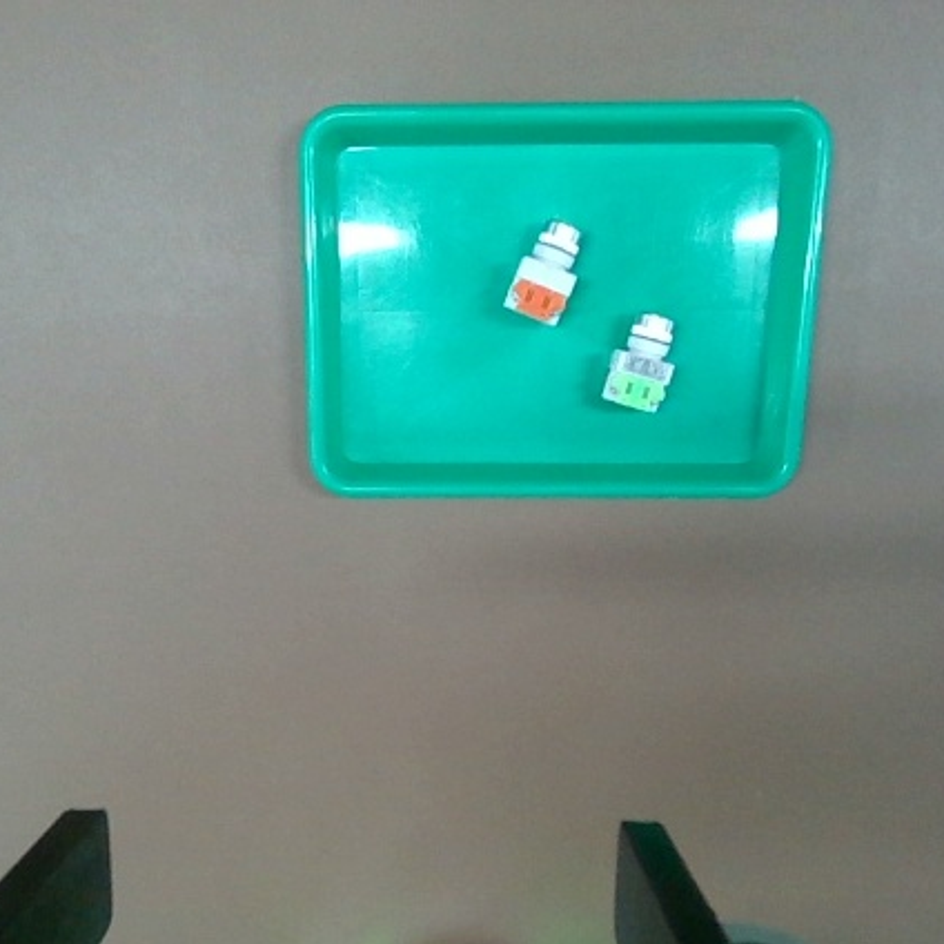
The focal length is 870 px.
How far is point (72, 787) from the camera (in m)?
0.698
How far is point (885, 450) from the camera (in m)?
0.613
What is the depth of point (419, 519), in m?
0.634
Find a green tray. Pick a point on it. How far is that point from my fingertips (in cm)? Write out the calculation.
Where the fingertips would meet: at (364, 870), depth ≈ 16.4 cm
Green tray: at (335, 292), depth ≈ 58.9 cm
Forward = object depth - fingertip depth = 58.9 - 16.4 = 42.5 cm
Right of the fingertips ≈ -4.7 cm
Down from the fingertips ≈ -23.4 cm
Total distance = sqrt(forward^2 + right^2 + down^2) = sqrt(42.5^2 + (-4.7)^2 + (-23.4)^2) = 48.7 cm
